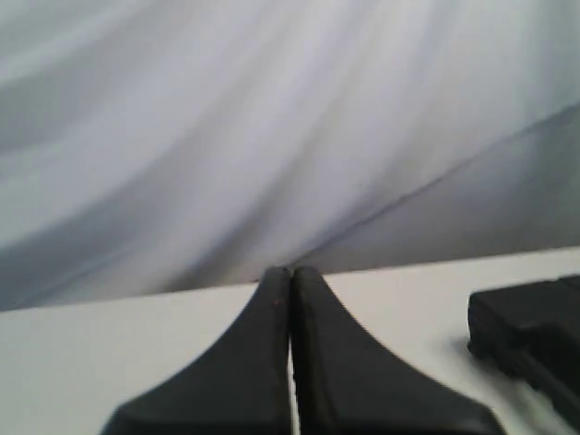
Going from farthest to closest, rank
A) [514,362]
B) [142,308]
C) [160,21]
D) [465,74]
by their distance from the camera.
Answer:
[465,74]
[160,21]
[142,308]
[514,362]

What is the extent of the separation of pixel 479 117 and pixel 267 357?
3.217 feet

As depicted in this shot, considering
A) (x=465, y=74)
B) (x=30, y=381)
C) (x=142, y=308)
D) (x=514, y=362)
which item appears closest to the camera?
(x=514, y=362)

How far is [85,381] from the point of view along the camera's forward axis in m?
0.539

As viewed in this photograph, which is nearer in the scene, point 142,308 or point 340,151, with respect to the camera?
point 142,308

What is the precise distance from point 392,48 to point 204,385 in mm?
922

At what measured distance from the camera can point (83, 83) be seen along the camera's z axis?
0.868 meters

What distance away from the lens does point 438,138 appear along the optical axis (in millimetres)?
946

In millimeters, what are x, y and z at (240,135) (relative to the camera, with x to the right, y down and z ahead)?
(-101, -165, 911)

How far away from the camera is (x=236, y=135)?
0.911m

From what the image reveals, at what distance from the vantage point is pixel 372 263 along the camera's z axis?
3.342 feet

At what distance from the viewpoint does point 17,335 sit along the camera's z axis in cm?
65.4

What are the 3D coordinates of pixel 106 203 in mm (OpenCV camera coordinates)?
(-374, -30, 926)

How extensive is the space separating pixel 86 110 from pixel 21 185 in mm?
204

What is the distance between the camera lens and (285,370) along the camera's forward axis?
70mm

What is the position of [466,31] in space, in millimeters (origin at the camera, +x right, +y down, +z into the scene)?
(347, -367, 890)

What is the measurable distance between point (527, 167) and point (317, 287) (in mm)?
1012

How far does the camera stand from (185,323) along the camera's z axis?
634mm

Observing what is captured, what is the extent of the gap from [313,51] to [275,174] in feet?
0.841

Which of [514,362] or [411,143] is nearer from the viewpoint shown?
[514,362]

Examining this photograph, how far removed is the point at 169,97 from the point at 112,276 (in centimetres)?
40.2

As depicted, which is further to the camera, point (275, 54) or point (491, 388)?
point (275, 54)

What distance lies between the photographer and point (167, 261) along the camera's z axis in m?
0.976
